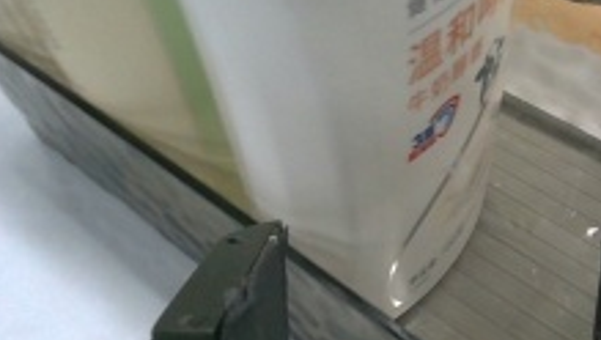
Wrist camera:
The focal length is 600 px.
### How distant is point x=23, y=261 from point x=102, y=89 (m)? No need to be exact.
roughly 0.11 metres

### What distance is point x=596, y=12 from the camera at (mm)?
roughly 211 millimetres

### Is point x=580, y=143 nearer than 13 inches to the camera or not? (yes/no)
yes

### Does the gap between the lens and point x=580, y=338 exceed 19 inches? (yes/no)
no

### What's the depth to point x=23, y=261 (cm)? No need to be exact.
roughly 25 centimetres

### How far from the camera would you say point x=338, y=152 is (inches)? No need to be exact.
roughly 5 inches

